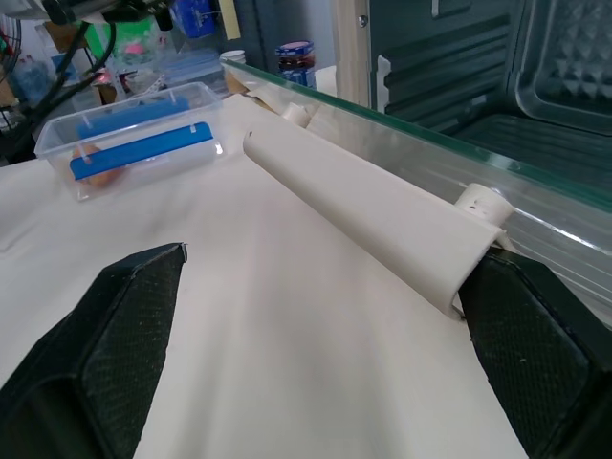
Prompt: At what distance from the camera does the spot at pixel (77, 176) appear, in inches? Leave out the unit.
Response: 15.0

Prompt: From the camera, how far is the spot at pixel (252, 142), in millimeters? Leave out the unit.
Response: 166

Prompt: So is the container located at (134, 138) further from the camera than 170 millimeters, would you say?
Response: Yes.

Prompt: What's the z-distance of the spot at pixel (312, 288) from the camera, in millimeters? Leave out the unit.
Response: 259

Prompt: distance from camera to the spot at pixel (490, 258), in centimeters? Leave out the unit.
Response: 8.0

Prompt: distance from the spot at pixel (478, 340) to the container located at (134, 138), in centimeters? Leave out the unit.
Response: 39.6

